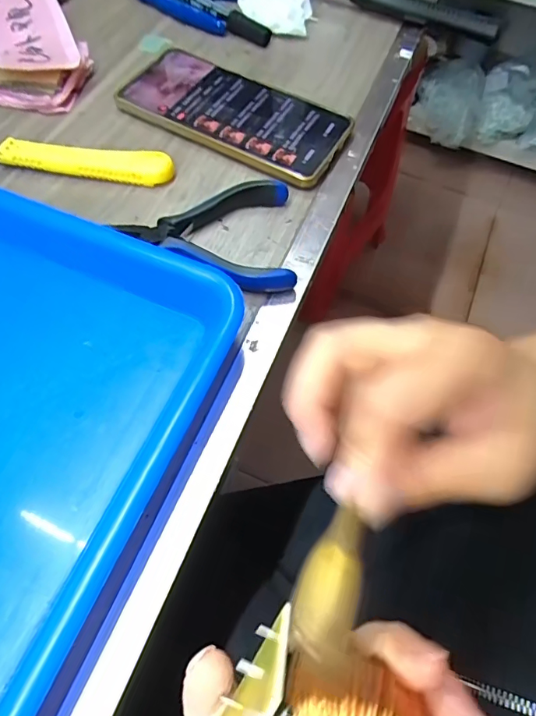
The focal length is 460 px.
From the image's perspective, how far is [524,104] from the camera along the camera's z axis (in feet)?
4.055

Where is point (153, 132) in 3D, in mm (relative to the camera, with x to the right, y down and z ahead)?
(-84, -165, 339)

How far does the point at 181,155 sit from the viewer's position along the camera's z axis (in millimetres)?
332

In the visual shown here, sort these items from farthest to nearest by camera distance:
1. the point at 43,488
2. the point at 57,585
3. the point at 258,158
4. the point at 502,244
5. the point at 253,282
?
the point at 502,244
the point at 258,158
the point at 253,282
the point at 43,488
the point at 57,585

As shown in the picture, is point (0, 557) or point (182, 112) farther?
point (182, 112)

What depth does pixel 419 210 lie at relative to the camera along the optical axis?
1.407 metres

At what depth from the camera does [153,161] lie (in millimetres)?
305

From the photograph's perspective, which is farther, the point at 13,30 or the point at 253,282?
the point at 13,30

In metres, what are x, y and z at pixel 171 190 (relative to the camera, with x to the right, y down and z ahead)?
(-0.065, -0.113, 0.314)

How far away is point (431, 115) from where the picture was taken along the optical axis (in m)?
1.287

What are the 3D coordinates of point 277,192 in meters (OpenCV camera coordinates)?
(0.006, -0.108, 0.302)

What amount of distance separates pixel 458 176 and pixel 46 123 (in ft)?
4.124

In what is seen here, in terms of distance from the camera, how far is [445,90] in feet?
4.169

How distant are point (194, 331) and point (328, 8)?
14.44 inches

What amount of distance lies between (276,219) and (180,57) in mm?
173

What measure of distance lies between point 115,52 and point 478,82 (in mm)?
1185

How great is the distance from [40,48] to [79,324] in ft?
0.785

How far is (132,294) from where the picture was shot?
0.838 feet

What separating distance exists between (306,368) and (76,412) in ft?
0.445

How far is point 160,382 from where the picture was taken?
0.799 ft

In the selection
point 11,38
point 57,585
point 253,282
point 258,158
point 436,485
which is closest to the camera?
point 436,485

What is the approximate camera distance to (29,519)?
0.213 metres

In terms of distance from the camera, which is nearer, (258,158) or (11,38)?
(258,158)
